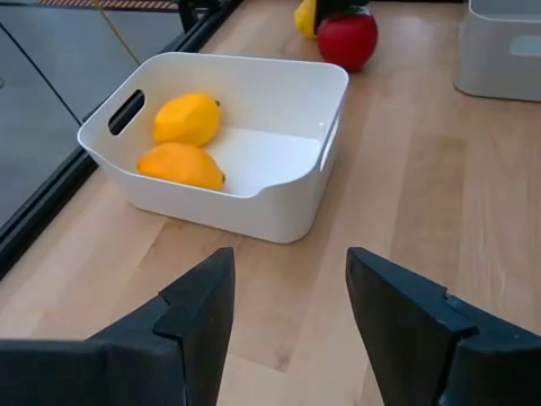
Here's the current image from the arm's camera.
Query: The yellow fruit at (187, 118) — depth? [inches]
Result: 13.3 inches
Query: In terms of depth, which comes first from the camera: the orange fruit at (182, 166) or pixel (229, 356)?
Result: pixel (229, 356)
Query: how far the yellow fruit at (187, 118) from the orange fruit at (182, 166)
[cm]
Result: 6.8 centimeters
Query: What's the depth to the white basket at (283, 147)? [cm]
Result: 36.0 centimeters
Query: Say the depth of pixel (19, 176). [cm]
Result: 167.1 centimeters
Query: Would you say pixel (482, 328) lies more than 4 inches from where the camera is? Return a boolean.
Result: false
